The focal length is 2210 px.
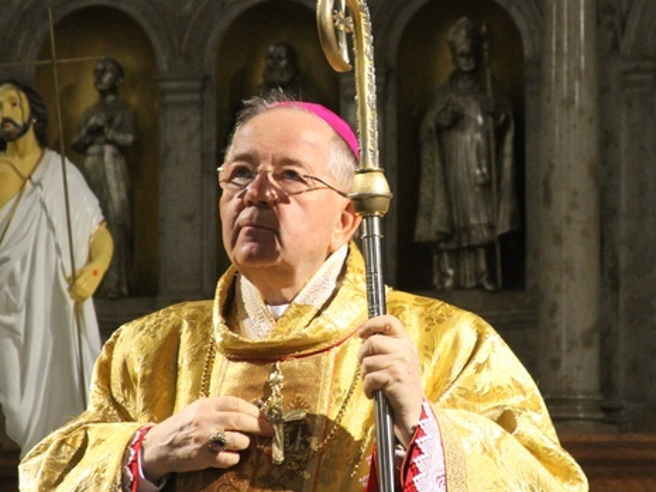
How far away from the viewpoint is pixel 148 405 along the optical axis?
4.31 m

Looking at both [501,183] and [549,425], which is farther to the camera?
[501,183]

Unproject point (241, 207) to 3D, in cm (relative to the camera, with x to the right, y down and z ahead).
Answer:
(-16, -7, 416)

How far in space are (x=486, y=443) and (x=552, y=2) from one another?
23.9 ft

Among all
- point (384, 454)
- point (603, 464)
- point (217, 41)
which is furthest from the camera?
point (217, 41)

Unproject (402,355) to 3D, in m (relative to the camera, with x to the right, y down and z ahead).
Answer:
(0.13, 0.19, 3.76)

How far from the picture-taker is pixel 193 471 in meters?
4.11

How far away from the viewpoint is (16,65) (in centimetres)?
1214

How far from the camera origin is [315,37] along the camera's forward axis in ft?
40.3

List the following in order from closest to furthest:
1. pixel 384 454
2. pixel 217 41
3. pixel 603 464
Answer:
pixel 384 454 < pixel 603 464 < pixel 217 41

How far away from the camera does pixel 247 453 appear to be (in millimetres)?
4117

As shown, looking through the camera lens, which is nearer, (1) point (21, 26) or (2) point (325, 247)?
(2) point (325, 247)

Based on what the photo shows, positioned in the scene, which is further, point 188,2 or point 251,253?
point 188,2

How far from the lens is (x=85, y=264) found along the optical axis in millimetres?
10565

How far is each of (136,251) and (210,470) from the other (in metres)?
8.43

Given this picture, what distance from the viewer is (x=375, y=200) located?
3.82 m

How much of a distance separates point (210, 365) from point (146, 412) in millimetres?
154

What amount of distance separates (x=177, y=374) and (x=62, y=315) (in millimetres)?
6282

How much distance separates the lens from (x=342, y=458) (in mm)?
4150

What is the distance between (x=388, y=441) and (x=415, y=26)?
28.1 ft

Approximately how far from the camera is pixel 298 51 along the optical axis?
12410 mm

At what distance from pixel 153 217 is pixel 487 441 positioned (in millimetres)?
8602

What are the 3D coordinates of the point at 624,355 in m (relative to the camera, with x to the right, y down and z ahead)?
(1.54, 0.57, 11.48)
